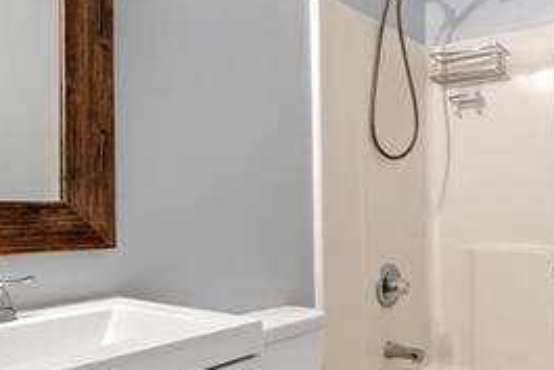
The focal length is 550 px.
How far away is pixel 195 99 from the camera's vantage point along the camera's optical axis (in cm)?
142

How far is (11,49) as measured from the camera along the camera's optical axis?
1.18 m

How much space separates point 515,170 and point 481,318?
0.58 m

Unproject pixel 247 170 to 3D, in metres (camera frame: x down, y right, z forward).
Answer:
(-0.04, -0.06, 1.54)

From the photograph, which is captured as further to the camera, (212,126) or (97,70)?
(212,126)

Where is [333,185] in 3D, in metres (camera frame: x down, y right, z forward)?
(0.00, 0.20, 1.76)

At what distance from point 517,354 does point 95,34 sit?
1.66m

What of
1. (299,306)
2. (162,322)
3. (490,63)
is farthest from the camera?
(490,63)

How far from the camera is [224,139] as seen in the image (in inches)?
58.6

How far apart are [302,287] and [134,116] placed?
70 centimetres

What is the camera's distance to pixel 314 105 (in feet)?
5.65

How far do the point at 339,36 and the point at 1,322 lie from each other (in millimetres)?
1241

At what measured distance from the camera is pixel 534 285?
1.82 meters

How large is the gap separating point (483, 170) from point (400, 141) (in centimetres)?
35

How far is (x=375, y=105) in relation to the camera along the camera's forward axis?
1.94 metres

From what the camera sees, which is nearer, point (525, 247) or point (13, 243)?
point (13, 243)

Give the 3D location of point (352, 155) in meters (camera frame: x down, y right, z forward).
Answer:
(-0.10, 0.27, 1.85)

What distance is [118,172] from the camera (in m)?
1.27

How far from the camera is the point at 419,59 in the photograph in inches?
85.3

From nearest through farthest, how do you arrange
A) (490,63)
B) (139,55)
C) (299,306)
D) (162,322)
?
(162,322), (139,55), (299,306), (490,63)

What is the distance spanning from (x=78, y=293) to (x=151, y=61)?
1.74 ft

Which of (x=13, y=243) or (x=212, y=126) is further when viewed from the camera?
(x=212, y=126)

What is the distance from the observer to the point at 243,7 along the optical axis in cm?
155
